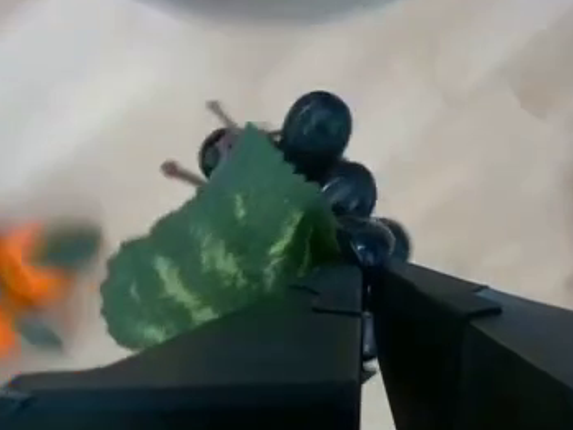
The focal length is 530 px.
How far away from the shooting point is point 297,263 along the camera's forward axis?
9.7 cm

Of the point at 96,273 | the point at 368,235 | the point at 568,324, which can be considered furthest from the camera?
the point at 96,273

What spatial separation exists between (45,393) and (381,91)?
1.080 feet

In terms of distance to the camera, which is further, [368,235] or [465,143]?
[465,143]

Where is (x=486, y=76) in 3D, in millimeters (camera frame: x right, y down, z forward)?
(134, -93, 344)

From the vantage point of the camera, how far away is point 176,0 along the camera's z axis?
1.126ft

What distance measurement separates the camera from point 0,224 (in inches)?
13.13

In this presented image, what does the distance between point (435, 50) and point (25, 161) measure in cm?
27.2

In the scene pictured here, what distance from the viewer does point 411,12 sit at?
345mm

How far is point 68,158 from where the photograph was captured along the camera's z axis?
0.337 metres

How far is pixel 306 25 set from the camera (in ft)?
1.128

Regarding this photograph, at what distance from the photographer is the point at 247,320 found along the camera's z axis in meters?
0.061

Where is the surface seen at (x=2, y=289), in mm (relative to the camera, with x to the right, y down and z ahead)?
(-166, 43, 319)

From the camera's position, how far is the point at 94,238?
33.5cm

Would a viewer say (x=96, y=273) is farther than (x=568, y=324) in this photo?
Yes

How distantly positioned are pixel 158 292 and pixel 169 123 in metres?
0.257

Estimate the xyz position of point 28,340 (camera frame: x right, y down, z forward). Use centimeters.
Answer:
(-15.5, 7.5, 33.0)

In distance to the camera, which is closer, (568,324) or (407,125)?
(568,324)

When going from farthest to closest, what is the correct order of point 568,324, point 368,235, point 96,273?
point 96,273
point 368,235
point 568,324

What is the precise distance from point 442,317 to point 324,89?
0.290 meters

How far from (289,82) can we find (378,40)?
0.066 meters

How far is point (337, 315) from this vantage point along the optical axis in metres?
0.066

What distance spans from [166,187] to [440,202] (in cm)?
17.6
